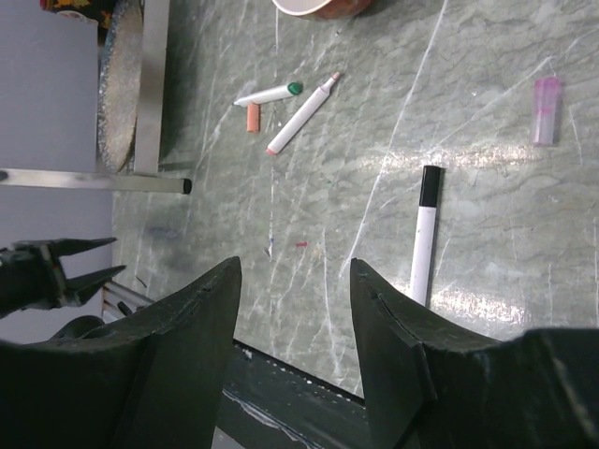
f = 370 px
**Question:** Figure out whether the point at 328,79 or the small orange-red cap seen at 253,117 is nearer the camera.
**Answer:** the point at 328,79

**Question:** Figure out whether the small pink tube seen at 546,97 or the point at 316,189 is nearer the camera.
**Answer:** the small pink tube seen at 546,97

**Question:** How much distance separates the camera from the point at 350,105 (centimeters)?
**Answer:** 32.9 cm

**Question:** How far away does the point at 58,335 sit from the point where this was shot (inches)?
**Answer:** 19.0 in

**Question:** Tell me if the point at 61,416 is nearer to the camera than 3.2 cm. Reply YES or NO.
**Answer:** NO

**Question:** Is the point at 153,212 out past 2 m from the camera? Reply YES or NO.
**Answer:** NO

